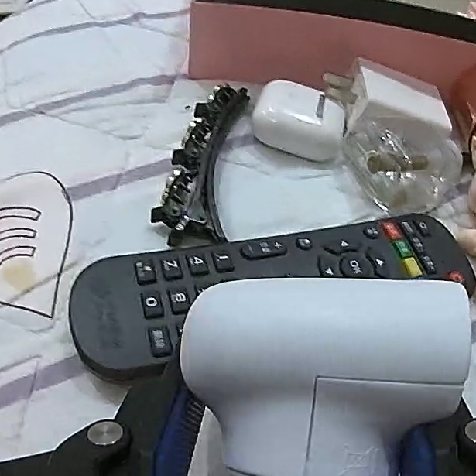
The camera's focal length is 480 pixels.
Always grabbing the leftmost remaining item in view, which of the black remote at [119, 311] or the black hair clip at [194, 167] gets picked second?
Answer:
the black hair clip
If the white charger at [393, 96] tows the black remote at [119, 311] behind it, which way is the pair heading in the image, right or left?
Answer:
right
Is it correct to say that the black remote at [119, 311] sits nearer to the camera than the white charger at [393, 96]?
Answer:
yes
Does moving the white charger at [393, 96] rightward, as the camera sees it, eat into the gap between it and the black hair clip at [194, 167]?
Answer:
no
